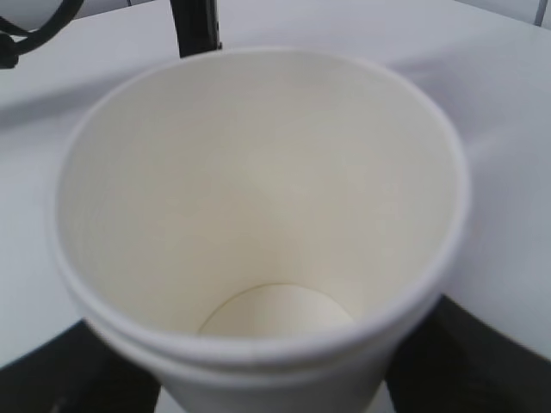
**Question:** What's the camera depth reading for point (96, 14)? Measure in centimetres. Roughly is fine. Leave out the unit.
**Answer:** 57

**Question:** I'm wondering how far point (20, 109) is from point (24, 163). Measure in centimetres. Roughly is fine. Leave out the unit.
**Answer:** 10

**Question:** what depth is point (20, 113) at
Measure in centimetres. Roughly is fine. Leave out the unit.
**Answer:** 38

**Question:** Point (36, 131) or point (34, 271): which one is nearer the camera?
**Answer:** point (34, 271)

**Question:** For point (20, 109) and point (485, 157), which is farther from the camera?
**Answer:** point (20, 109)

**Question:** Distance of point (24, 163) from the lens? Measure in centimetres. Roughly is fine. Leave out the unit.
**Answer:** 31

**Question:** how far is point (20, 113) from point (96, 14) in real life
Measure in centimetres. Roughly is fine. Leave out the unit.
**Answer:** 26

